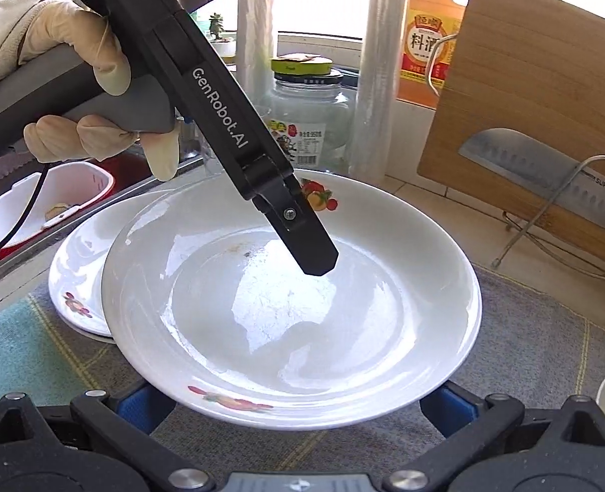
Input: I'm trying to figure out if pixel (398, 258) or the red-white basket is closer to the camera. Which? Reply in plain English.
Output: In this photo, of pixel (398, 258) and the red-white basket, the one closer to the camera is pixel (398, 258).
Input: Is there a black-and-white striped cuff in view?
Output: No
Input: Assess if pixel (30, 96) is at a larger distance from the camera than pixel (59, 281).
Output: No
